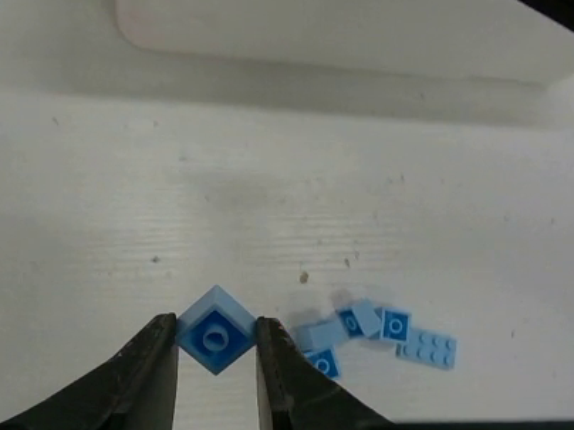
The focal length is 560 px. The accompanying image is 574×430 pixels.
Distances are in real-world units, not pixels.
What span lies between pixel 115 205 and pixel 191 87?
68 millimetres

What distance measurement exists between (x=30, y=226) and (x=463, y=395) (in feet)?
0.726

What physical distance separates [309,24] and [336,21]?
1.2cm

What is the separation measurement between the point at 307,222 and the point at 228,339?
5.09 inches

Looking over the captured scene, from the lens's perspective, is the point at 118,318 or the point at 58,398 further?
the point at 118,318

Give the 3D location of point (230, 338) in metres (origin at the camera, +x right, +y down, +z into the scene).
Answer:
(-0.015, 0.034, 0.148)

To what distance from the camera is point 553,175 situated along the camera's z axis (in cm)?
34.1

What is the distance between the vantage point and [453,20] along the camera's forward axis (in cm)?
25.6

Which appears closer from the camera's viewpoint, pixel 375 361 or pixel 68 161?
pixel 68 161

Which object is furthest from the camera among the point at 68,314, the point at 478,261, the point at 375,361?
the point at 478,261

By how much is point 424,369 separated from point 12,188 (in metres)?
0.208

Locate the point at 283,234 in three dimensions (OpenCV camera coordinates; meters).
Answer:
(-0.002, 0.010, 0.264)

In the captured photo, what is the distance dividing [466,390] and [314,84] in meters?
0.174

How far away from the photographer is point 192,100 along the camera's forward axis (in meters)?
0.264

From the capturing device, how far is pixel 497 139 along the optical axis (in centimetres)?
33.0

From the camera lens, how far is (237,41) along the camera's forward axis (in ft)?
0.849

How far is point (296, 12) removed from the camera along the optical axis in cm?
23.7

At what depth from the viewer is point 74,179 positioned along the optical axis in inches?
9.19

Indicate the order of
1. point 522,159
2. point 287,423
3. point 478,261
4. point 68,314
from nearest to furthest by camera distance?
1. point 287,423
2. point 68,314
3. point 478,261
4. point 522,159

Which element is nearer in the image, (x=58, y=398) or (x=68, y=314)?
(x=58, y=398)

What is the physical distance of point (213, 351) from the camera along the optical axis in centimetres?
14.7

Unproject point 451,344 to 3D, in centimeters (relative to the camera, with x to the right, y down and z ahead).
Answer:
(8.2, 6.5, 28.1)

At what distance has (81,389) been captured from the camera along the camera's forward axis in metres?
0.089
